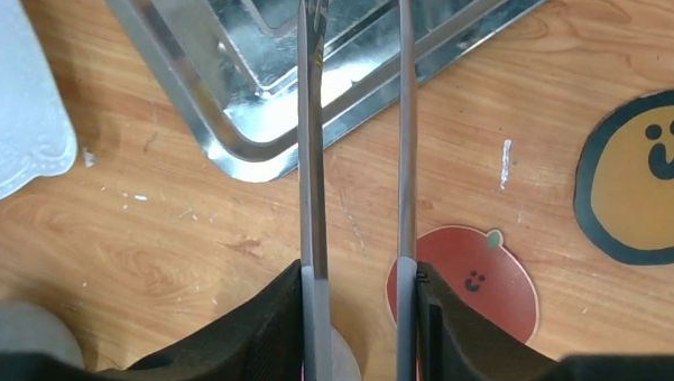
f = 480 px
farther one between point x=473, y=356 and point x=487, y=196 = Point x=487, y=196
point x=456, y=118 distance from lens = 25.0 cm
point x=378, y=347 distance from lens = 28.4 cm
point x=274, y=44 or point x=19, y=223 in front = Point x=274, y=44
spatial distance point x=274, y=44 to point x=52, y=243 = 20.5 cm
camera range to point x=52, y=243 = 33.8 cm
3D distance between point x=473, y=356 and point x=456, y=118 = 19.1 cm
